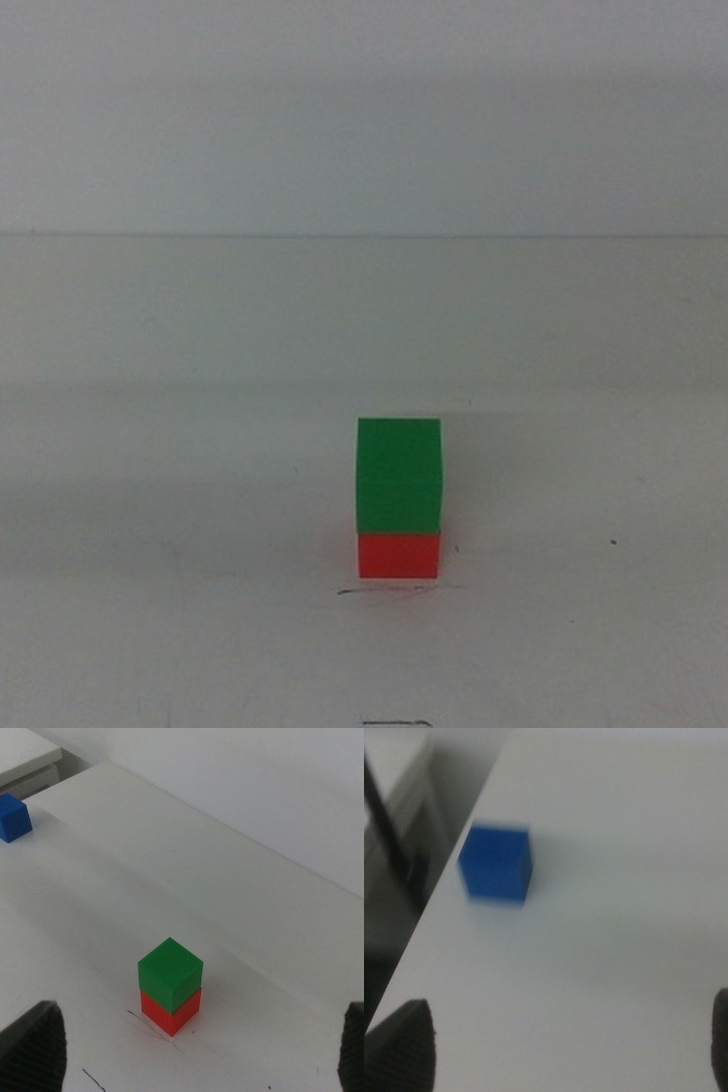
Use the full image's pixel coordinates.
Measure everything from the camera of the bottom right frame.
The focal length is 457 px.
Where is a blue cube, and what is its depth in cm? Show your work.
Location: (496, 864)
Edge pixels: (492, 900), (499, 826)
Size in pixels = sqrt((499 - 492)^2 + (900 - 826)^2) = 74 px
Real size ≈ 6.5 cm
Distance from the camera = focal length * real size / size in pixels = 457 * 6.5 / 74 = 40.1 cm
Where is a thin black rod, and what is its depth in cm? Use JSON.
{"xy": [372, 798], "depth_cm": 44.7}
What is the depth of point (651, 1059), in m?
0.317
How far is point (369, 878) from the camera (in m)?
0.491
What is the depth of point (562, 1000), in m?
0.347
